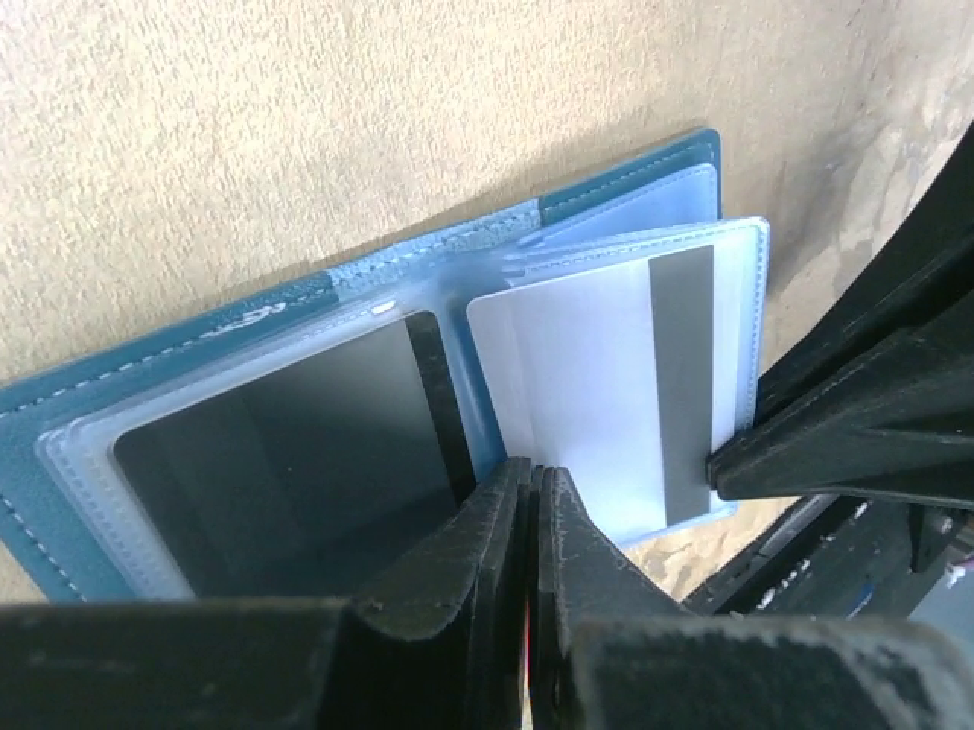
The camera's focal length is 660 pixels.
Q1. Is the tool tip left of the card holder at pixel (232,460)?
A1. No.

